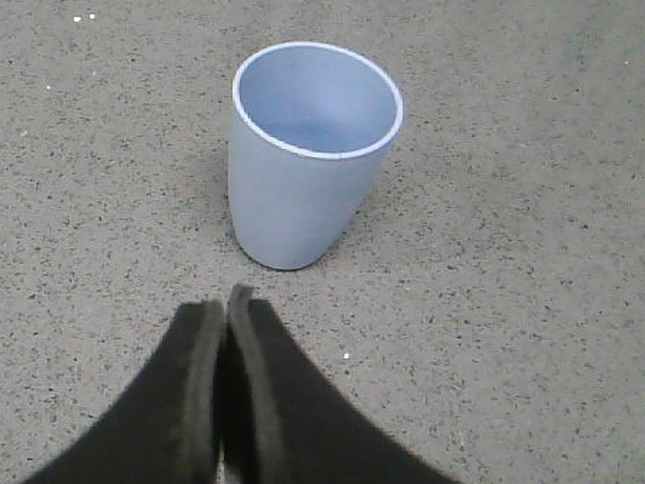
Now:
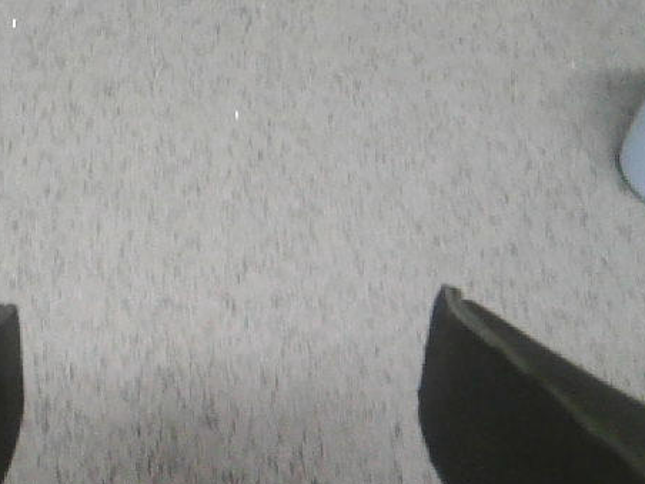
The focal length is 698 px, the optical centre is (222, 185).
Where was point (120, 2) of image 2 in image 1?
[139, 77]
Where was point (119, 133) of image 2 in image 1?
[131, 179]
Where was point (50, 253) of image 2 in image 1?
[67, 272]
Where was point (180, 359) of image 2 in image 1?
hidden
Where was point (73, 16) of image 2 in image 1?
[98, 86]
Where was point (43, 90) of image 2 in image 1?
[69, 142]
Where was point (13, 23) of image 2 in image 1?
[47, 88]
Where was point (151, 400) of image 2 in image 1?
hidden
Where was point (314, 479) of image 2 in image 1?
hidden
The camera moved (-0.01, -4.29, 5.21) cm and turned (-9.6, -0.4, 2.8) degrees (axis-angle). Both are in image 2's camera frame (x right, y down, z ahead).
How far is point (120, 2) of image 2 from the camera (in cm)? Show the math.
Same point in image 1: (139, 77)
Lens distortion: small
With the camera's turn undone = (139, 77) rotated by (9.6, 0.4, -2.8) degrees = (132, -43)
Shift in y = -43 - 2 = -45 px
Pixels from centre = -43 - 185 = -228 px
Depth = (focal length * move down - pixels from centre * move ahead) / shift = (698 * (-4.29) - (-228) * 5.21) / (-45) = (-2994.42 - (-1187.88)) / (-45) = -1806.54 / (-45) = 40.1 cm
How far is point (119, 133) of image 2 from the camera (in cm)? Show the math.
Same point in image 1: (131, 179)
Lens distortion: small
With the camera's turn undone = (131, 179) rotated by (9.6, 0.4, -2.8) degrees = (132, 65)
Shift in y = 65 - 133 = -68 px
Pixels from centre = 65 - 185 = -120 px
Depth = (focal length * move down - pixels from centre * move ahead) / shift = (698 * (-4.29) - (-120) * 5.21) / (-68) = (-2994.42 - (-625.2)) / (-68) = -2369.22 / (-68) = 34.8 cm
